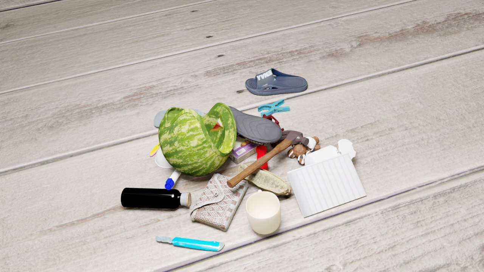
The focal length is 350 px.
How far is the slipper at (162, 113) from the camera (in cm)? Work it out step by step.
Edge pixels: (153, 124), (201, 111)
Real size across the line of sight ≈ 19.3 cm
Size in pixels = √((201 - 153)² + (124 - 111)²) = 50 px
Depth = focal length · real size / size in pixels = 350 · 19.3 / 50 = 135.1 cm
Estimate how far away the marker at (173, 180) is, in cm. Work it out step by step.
Edge pixels: (178, 171), (166, 189)
Real size across the line of sight ≈ 7.0 cm
Size in pixels = √((178 - 166)² + (189 - 171)²) = 22 px
Depth = focal length · real size / size in pixels = 350 · 7.0 / 22 = 111.4 cm
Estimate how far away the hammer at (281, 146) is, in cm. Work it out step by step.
Edge pixels: (226, 183), (308, 138)
Real size across the line of sight ≈ 29.8 cm
Size in pixels = √((308 - 226)² + (183 - 138)²) = 94 px
Depth = focal length · real size / size in pixels = 350 · 29.8 / 94 = 111.0 cm
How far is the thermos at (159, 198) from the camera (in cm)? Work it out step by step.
Edge pixels: (120, 197), (191, 200)
Real size across the line of sight ≈ 22.1 cm
Size in pixels = √((191 - 120)² + (200 - 197)²) = 71 px
Depth = focal length · real size / size in pixels = 350 · 22.1 / 71 = 108.9 cm
